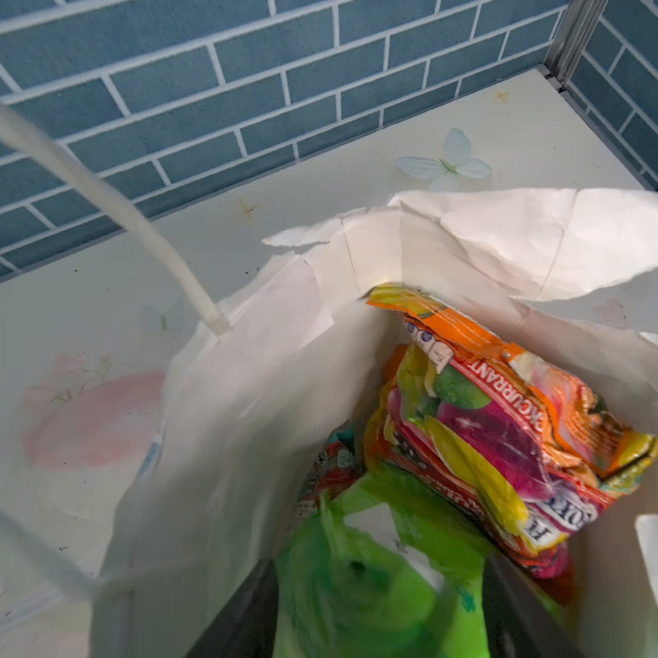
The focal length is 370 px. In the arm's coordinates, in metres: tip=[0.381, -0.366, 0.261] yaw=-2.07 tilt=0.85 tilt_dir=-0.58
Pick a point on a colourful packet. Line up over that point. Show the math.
Colourful packet: pixel (500, 428)
Going straight down, the gripper lands at: (357, 523)
Gap right in the image ≈ 0.043 m
Gap up in the image ≈ 0.036 m
Image right, in the arm's axes = (cos(yaw), sin(yaw)) = (cos(-2.07), sin(-2.07)) = (-0.479, -0.878)
Image up, in the arm's axes = (-sin(yaw), cos(yaw)) = (0.878, -0.479)
Move = gap right × image right + gap up × image up = 0.043 × (-0.479, -0.878) + 0.036 × (0.878, -0.479) = (0.011, -0.055) m
New position = tip + move = (0.381, -0.366) + (0.011, -0.055) = (0.392, -0.421) m
Distance to move = √(0.011² + (-0.055)²) = 0.056 m
Lined up to begin with (within 0.02 m)? 0.056 ≥ 0.02, so no
